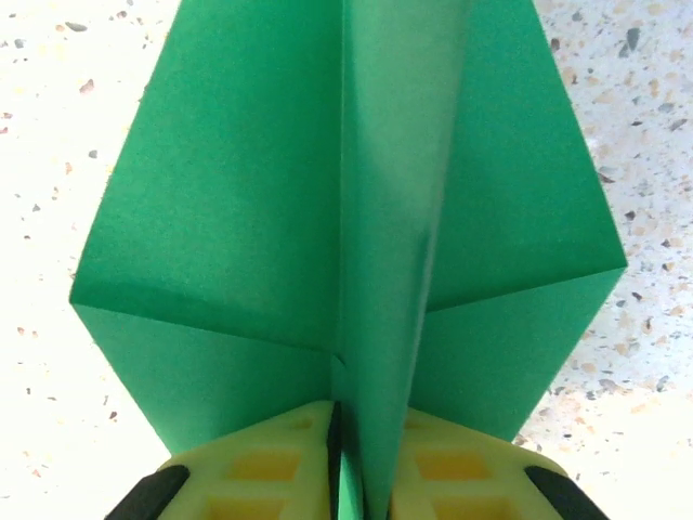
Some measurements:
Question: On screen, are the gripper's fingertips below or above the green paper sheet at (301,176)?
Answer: below

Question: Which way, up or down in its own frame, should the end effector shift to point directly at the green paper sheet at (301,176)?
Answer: up

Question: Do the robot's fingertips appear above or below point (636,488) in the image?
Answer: above

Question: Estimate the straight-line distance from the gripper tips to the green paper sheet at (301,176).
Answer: 2.1 in

